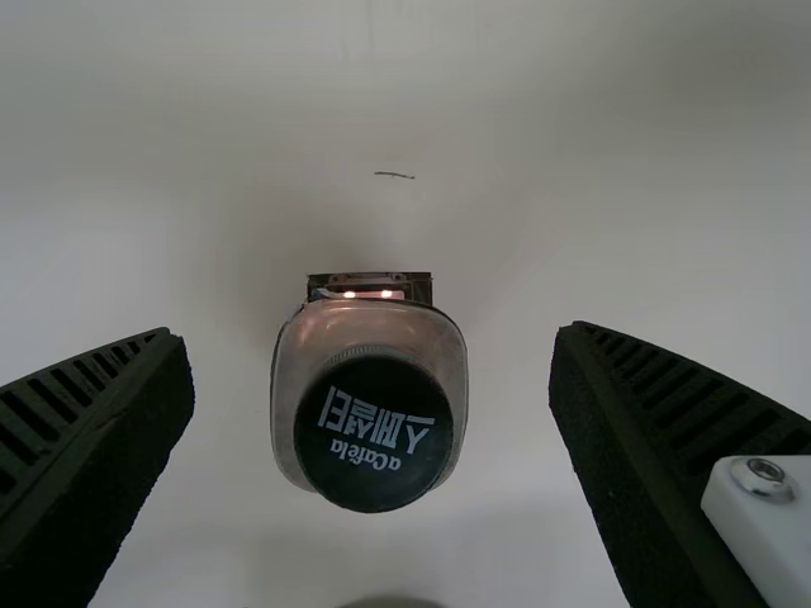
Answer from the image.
Would a 1.6 centimeters gap between the fingers be too small for the black cap seen at (373, 418)? Yes
What displacement of the black cap seen at (373, 418), in camera-frame left/right, up/down and forward/back, would make it coincide with the bottle seen at (370, 361)? [cm] Left 0.1 centimeters; up 1.3 centimeters; back 0.1 centimeters
